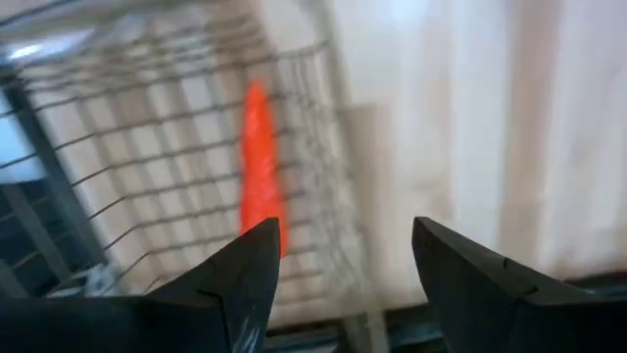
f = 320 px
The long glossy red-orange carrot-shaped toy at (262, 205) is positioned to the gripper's left.
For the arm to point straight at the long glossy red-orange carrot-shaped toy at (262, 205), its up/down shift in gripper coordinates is 5 cm down.
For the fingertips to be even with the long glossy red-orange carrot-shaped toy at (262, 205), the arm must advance 13 cm.
